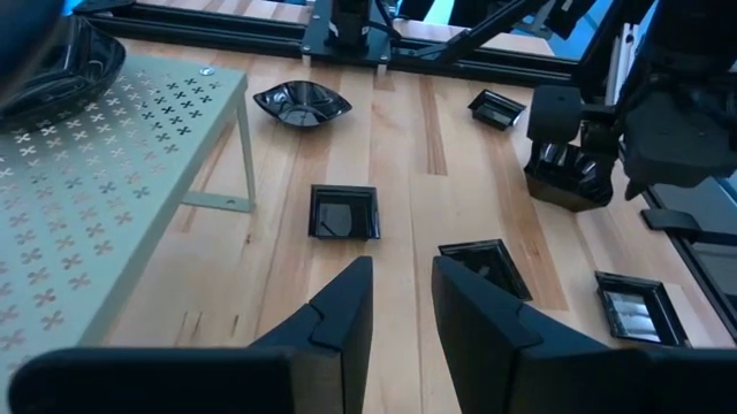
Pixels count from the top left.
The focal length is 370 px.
To get to the square plate at (x=636, y=300) in this view, which way must the glossy black mini shaped plate at (x=301, y=102) slide, left or right? Answer: right
Considering only the image's vertical axis, to reach the glossy black mini shaped plate at (x=301, y=102), which way does the square plate at (x=636, y=300) need to move? Answer: up
